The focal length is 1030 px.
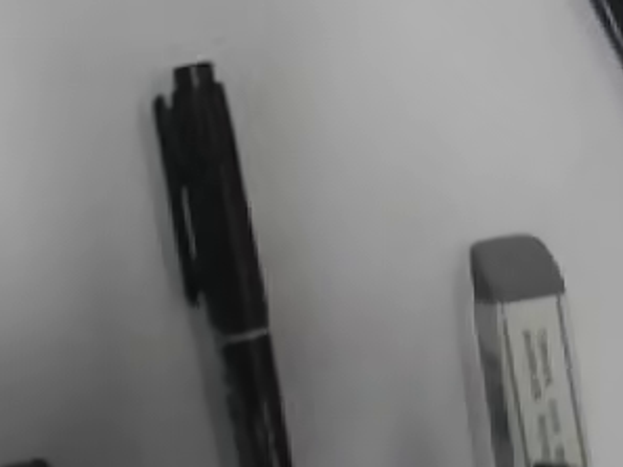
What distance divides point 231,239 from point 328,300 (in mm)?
25

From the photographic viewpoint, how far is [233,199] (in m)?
0.190

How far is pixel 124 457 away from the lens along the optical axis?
0.191 metres

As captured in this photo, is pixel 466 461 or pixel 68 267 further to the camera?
pixel 466 461

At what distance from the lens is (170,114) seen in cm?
18.8

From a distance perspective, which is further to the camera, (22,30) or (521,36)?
(521,36)

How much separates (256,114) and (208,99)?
13mm

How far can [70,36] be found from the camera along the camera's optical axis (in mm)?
188

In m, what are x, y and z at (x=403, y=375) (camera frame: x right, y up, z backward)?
(0.018, -0.028, -0.206)

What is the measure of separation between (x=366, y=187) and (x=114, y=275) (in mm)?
52

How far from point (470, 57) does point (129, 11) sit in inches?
2.68

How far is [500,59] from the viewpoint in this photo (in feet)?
0.691

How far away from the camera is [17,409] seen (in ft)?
0.608

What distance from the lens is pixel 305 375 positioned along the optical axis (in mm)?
200

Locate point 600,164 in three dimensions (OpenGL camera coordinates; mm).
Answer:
(59, 14, -217)

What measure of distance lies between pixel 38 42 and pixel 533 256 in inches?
4.13

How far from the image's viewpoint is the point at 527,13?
0.696ft

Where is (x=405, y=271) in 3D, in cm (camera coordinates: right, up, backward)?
(1.9, -0.8, -20.6)

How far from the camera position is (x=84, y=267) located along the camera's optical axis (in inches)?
7.42

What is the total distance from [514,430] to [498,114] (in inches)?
2.48

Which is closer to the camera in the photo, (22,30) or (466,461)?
(22,30)
